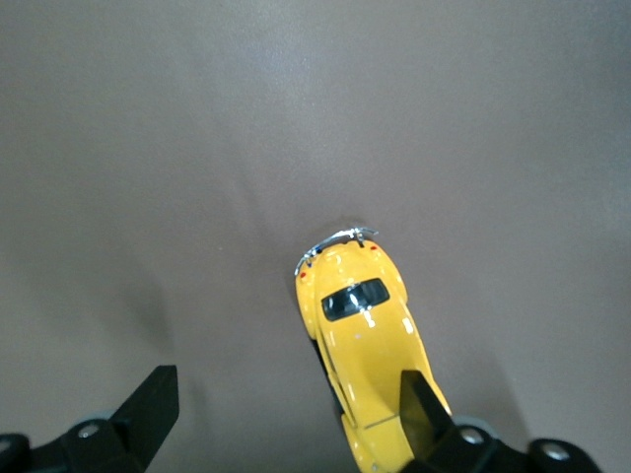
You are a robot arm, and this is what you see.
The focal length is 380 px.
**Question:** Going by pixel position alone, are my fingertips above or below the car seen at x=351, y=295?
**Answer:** The fingertips appear below the car seen at x=351, y=295 in the photo.

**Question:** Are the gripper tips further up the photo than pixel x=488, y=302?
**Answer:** No.

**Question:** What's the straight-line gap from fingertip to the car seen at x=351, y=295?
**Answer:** It measures 4.5 cm.

